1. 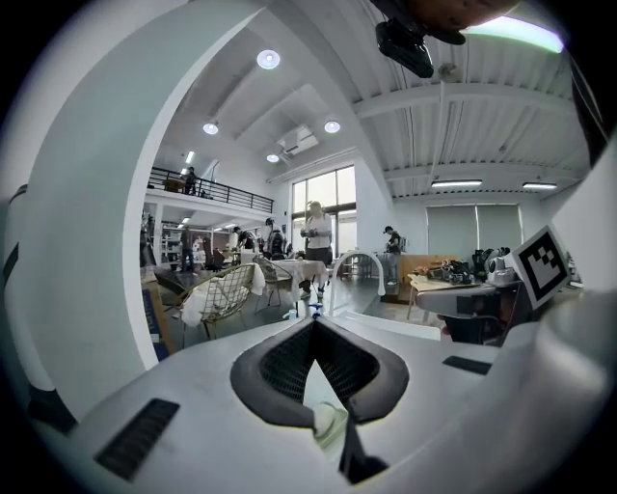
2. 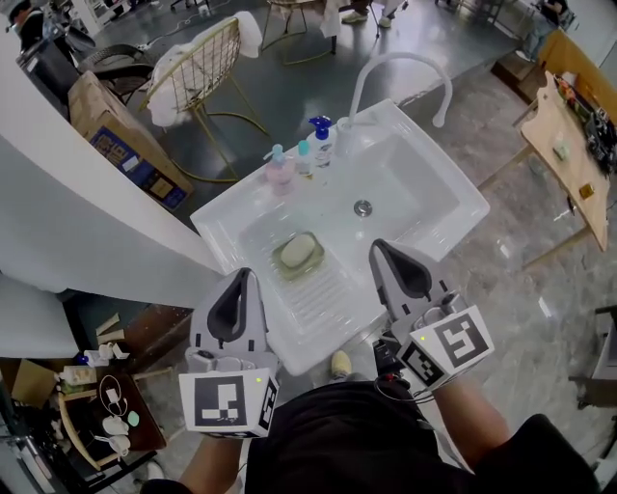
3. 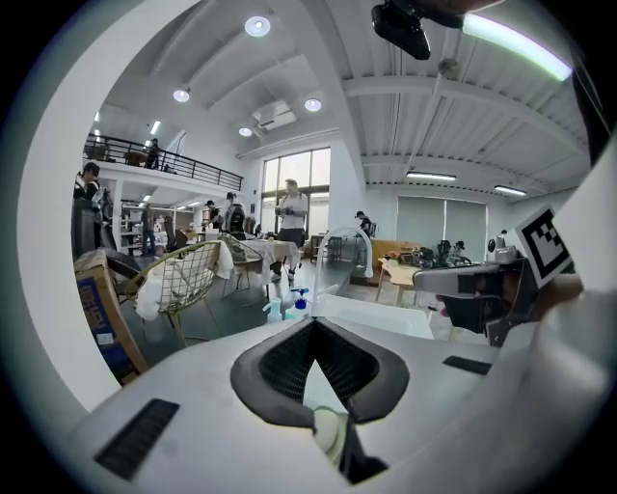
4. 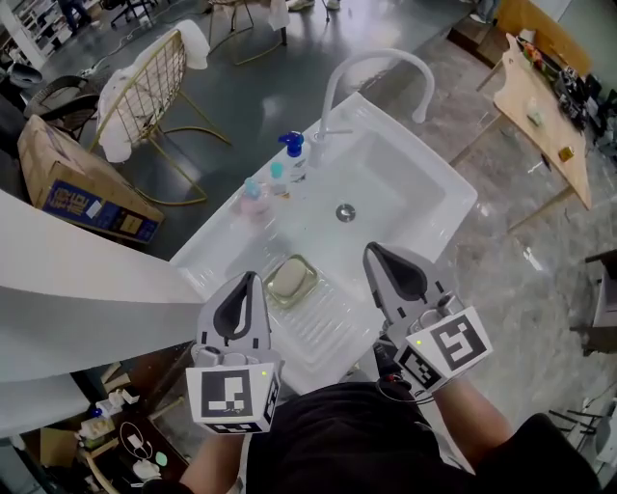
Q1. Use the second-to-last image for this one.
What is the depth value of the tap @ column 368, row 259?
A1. 0.50 meters

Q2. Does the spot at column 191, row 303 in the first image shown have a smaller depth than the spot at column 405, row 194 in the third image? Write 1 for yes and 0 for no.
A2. 1

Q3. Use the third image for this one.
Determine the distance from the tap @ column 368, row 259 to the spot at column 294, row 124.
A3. 6.17 meters

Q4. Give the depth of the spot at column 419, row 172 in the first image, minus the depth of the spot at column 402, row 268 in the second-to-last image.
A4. 0.84 meters

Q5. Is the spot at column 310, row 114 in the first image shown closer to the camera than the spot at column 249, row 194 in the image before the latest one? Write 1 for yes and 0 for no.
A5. 1

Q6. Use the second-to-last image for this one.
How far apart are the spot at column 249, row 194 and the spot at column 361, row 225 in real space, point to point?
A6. 4.91 meters

